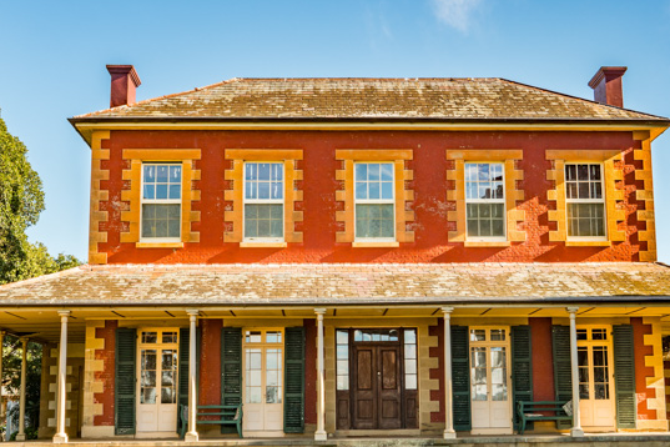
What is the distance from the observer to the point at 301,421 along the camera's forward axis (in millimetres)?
15924

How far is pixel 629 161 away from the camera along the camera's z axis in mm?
17440

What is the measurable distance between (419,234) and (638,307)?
446 centimetres

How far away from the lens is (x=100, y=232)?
55.7 feet

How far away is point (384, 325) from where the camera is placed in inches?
648

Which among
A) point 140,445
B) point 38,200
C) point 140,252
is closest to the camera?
point 140,445

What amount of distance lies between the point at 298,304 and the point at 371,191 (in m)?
3.68

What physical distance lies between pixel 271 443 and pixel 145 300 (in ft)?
10.8

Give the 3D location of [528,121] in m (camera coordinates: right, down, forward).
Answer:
(3.98, -2.09, 17.23)

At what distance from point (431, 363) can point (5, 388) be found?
18270 mm

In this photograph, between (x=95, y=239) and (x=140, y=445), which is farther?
(x=95, y=239)

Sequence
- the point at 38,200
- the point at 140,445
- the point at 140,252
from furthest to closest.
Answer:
the point at 38,200 > the point at 140,252 > the point at 140,445

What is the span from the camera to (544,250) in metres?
17.1

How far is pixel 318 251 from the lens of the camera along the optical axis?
1695 cm

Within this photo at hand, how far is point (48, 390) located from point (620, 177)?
13.8 m

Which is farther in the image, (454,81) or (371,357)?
(454,81)

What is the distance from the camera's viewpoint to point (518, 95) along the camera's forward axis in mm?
18843

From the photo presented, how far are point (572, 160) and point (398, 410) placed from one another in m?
6.25

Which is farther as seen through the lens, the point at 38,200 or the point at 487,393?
the point at 38,200

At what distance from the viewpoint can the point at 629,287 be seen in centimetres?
1525

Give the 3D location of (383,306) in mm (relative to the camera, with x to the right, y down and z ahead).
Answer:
(855, 1455, 14785)

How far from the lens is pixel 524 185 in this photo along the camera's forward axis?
56.8 ft

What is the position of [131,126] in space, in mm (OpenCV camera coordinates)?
(-4079, -1943, 17157)
